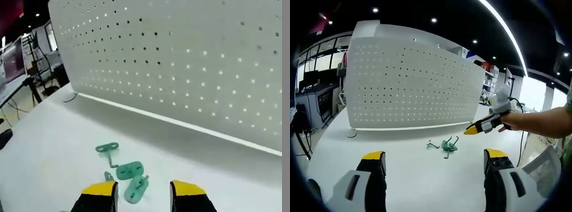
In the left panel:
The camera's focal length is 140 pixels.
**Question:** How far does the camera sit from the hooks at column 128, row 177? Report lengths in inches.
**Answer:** 7.6 inches.

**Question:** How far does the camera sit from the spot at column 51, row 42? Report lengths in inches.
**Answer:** 188.4 inches.

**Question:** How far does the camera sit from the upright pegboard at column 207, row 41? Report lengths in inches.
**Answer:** 6.3 inches.

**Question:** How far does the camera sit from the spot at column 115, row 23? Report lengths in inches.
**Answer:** 8.8 inches.

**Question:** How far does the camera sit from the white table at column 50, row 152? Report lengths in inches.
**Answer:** 10.1 inches.

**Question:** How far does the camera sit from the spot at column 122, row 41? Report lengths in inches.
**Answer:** 9.5 inches.

